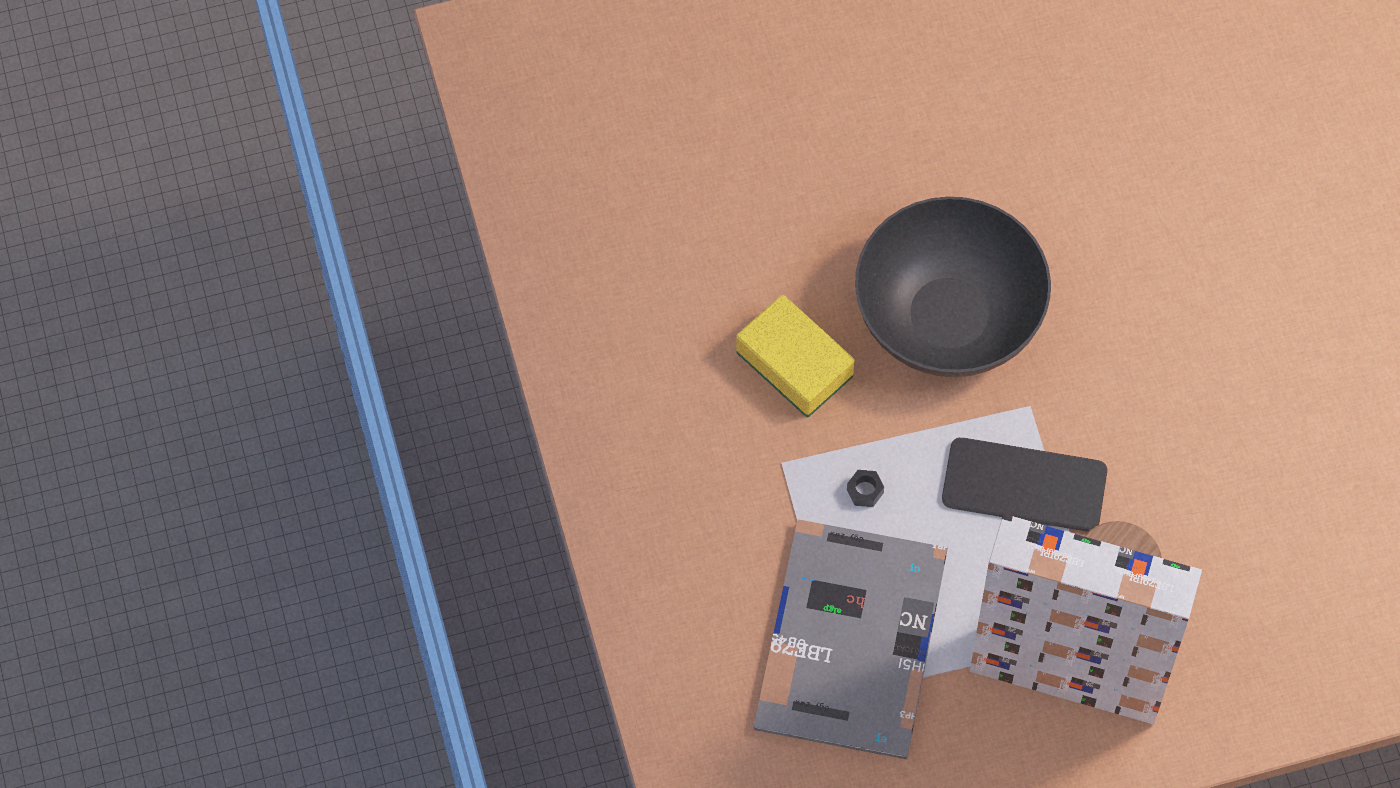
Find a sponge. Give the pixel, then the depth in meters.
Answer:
(795, 355), 3.494 meters

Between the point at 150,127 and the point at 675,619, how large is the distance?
55.51 inches

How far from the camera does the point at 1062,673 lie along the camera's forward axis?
3.32 m

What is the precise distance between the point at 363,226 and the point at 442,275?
0.12 meters

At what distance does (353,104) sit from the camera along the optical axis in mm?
4527

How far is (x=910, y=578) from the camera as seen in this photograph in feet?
11.23

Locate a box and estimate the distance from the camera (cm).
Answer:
(1082, 618), 318.2 cm

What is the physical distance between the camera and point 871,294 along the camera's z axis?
3530 millimetres

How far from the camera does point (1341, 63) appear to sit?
3671mm

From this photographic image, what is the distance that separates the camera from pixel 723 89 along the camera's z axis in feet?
12.03

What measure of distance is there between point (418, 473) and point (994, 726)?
115.3 cm

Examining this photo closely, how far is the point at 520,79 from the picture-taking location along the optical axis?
12.052 ft

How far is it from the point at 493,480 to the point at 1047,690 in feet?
3.67

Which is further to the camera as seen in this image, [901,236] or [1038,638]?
[901,236]

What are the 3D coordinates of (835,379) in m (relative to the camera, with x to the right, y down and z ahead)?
(0.135, -0.014, 3.487)

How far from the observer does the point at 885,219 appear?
3.52 meters

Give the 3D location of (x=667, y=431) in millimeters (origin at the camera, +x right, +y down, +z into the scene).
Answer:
(-33, 38, 3505)

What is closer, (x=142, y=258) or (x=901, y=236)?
(x=901, y=236)
